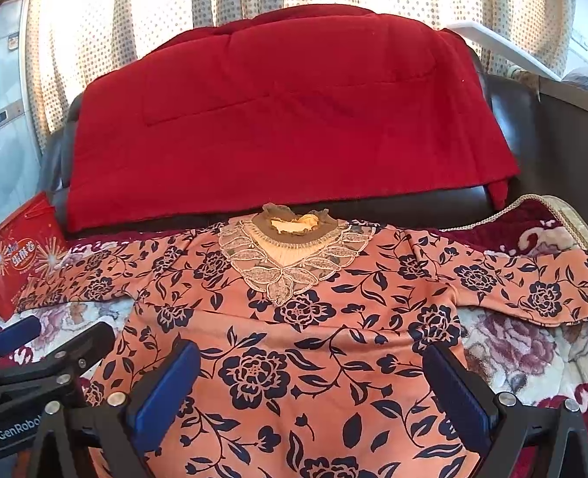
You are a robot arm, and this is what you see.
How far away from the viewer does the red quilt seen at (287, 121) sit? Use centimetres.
59 cm
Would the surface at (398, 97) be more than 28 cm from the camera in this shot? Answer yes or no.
yes
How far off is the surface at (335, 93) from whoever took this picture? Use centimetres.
57 cm
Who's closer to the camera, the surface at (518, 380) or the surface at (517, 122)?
the surface at (518, 380)
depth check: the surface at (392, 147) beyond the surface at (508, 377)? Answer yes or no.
yes
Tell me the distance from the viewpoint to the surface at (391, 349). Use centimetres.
32 cm
